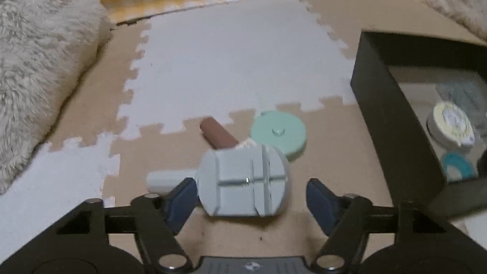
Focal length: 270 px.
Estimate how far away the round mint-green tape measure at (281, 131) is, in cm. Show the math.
Physical size ≈ 5.0 cm
Endpoints: (255, 118), (305, 144)
Size in pixels = √((305 − 255)² + (144 − 118)²) = 56 px
Depth = focal length × physical size / size in pixels = 270 × 5.0 / 56 = 24.1 cm
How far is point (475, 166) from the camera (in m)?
0.195
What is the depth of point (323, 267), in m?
0.058
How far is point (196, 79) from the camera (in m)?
0.307
